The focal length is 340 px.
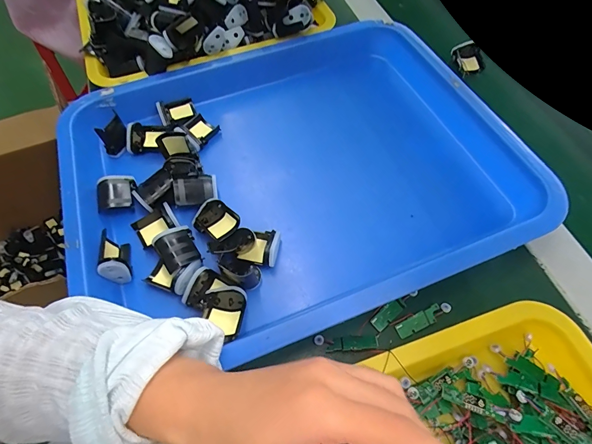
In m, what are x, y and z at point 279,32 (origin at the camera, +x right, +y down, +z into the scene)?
(-0.021, -0.246, 0.436)

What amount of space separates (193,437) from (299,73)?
405 mm

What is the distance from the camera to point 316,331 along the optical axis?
0.834 ft

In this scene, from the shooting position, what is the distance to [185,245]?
310mm

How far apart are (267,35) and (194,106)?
0.454 ft

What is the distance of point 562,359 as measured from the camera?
26.3 cm

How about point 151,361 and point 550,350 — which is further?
point 550,350

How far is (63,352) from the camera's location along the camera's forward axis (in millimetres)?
201

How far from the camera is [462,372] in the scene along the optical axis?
26.7cm

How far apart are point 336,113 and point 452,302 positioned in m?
0.257

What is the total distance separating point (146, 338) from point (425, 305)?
0.741 ft

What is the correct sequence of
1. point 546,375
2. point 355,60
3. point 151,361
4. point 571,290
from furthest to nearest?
point 355,60 > point 571,290 > point 546,375 > point 151,361

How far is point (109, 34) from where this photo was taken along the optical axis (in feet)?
1.352

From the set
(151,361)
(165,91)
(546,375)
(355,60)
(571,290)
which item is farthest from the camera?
(355,60)

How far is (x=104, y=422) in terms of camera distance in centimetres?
17.1

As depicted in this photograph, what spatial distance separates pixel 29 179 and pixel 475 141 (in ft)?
3.633

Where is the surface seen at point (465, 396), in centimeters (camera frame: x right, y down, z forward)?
(12.5, 12.9, 24.8)

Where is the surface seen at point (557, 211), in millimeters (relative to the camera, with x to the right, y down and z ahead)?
(226, -9, 291)

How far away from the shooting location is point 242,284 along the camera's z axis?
0.298 meters

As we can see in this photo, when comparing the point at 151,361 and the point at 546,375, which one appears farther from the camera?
the point at 546,375

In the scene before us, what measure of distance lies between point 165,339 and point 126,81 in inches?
13.18

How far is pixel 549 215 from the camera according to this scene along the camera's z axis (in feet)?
0.953

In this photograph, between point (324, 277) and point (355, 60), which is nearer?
point (324, 277)
